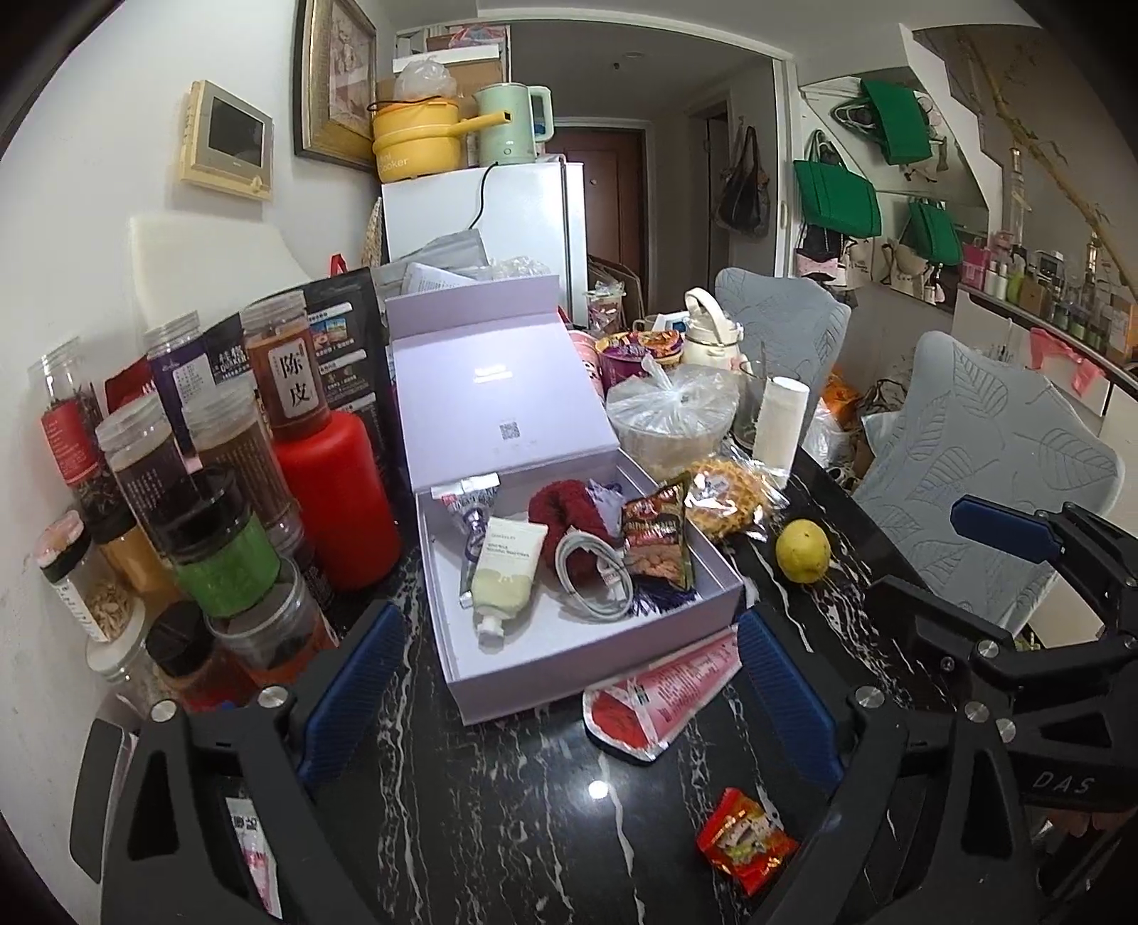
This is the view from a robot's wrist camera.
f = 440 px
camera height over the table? 29.3 centimeters
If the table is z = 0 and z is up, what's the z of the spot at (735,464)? 5.1 centimeters
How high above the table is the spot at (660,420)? 9.0 centimeters
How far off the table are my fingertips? 19.1 centimeters
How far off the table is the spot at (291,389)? 19.7 centimeters
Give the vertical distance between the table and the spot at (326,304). 24.1 centimeters
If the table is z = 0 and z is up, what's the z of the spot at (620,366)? 8.4 centimeters
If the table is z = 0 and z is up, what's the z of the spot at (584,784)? 0.0 centimeters
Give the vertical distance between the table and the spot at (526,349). 13.6 centimeters
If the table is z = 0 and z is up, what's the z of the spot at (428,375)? 12.9 centimeters
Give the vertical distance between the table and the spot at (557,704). 0.0 centimeters
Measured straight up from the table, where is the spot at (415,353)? 14.9 centimeters
